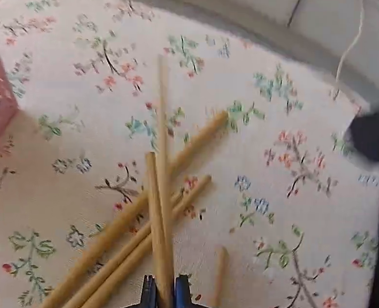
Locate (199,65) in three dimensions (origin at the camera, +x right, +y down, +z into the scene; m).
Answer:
(0.009, -0.070, 0.227)

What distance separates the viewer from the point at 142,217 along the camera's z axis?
0.152m

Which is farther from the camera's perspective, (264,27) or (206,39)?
(264,27)

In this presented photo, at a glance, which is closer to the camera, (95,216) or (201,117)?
(95,216)

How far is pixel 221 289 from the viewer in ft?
0.455

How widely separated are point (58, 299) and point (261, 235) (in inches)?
4.46

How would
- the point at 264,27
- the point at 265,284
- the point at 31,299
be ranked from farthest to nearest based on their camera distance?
the point at 264,27 → the point at 265,284 → the point at 31,299

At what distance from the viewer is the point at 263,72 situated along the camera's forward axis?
0.236 metres

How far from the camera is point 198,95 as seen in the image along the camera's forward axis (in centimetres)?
20.8

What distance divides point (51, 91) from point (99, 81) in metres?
0.035

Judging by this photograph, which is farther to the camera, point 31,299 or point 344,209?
point 344,209

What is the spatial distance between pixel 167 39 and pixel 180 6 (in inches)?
24.59

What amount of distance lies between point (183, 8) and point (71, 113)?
70.2 centimetres

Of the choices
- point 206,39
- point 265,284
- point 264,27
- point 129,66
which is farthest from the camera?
point 264,27

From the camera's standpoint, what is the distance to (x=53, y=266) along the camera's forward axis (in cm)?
12.9

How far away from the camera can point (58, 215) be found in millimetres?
144

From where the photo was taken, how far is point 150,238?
14.5 cm

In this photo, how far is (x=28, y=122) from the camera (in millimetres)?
173

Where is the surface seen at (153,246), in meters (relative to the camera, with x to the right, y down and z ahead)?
(-0.017, 0.044, 0.138)

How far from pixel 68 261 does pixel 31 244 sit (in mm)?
23

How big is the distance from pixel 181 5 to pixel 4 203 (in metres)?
0.786

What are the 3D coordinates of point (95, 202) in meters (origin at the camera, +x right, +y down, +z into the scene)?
(-0.050, 0.025, 0.152)

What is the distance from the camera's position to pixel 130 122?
0.185m
